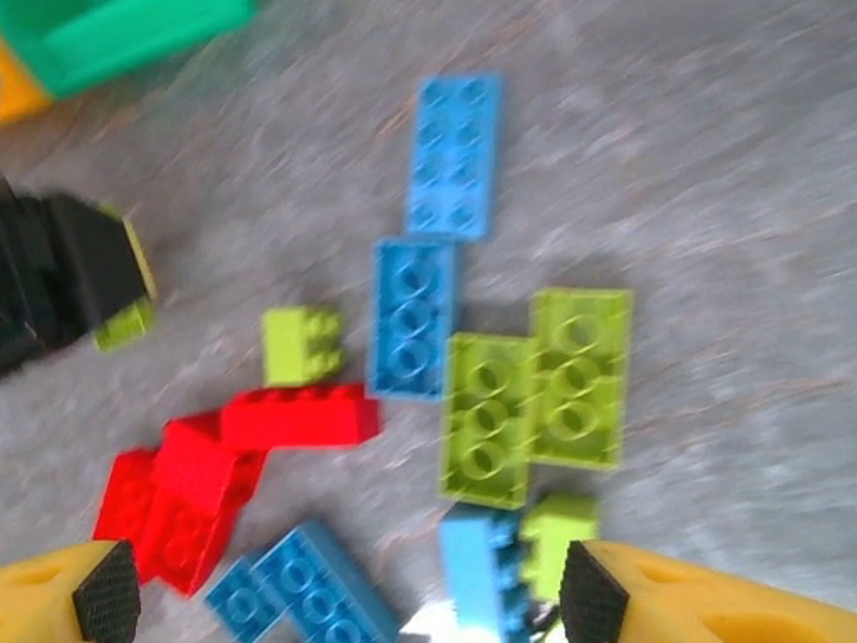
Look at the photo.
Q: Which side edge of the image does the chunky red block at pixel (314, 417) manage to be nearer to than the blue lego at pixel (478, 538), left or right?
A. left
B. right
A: A. left
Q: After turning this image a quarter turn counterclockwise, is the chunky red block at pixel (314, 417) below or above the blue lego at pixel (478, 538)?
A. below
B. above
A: A. below
